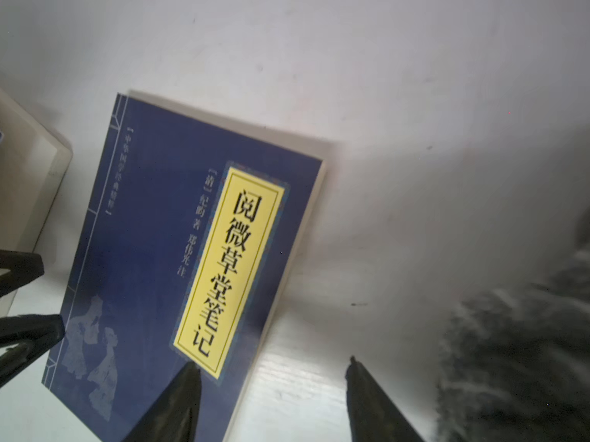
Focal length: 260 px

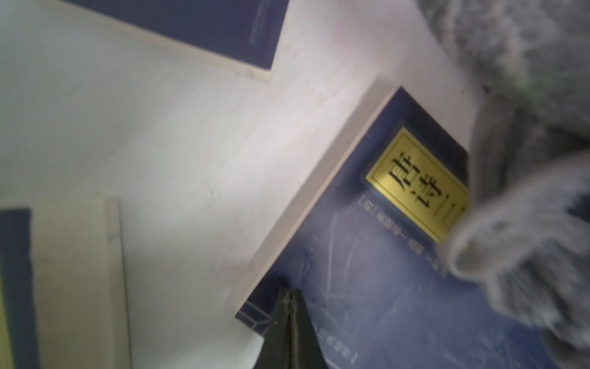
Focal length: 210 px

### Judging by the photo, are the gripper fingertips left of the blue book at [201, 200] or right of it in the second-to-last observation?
right

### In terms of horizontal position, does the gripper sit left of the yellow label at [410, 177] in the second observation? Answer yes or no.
Yes

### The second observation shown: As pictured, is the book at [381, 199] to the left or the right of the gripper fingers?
right

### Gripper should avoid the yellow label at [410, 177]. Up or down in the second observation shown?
down

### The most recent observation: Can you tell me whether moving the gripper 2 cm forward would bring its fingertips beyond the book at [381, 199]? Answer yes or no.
No

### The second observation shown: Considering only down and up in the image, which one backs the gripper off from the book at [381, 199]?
down

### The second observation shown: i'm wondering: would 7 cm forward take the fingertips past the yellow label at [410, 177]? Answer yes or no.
Yes

